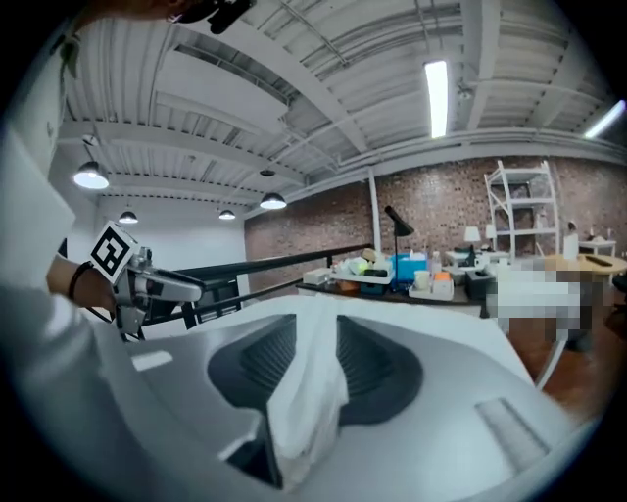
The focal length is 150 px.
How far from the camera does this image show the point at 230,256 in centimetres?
554.7

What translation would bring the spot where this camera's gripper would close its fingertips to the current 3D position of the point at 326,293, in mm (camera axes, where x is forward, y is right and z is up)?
(863, 85, -287)

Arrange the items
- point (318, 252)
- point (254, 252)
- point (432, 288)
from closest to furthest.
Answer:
point (432, 288)
point (318, 252)
point (254, 252)

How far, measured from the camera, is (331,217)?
3491 millimetres

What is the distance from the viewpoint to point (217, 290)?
5226mm

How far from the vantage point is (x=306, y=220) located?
3.981 meters

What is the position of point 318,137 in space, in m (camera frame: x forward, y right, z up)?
(2.329, 0.065, 1.911)

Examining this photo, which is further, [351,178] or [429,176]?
[351,178]

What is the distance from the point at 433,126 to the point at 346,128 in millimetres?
1193

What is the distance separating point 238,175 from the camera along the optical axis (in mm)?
3459

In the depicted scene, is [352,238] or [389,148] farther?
[352,238]

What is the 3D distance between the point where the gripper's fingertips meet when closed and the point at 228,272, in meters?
0.871

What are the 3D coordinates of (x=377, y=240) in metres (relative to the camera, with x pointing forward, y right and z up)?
(2.707, 1.199, 0.056)

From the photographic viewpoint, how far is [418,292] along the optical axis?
0.642 metres

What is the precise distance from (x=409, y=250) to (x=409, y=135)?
2.165 meters

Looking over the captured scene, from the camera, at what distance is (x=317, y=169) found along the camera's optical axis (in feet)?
11.629

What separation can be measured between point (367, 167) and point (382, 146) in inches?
21.69

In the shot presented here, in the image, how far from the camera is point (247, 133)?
2001 millimetres

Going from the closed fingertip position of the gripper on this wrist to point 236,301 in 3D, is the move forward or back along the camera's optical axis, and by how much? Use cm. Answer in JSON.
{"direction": "forward", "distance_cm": 73.3}

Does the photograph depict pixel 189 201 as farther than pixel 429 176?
Yes

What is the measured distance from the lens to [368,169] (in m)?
2.704

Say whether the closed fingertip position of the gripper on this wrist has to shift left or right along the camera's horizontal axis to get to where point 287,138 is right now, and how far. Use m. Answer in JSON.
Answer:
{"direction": "left", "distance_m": 0.410}

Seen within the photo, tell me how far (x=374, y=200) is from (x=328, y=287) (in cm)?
230.8

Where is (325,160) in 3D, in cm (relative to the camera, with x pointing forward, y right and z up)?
(297.7, 22.9, 182.6)

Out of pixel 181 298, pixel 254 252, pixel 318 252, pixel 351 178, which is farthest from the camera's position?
pixel 254 252

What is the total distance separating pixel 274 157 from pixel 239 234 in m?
4.119

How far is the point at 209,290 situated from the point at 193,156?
15.919ft
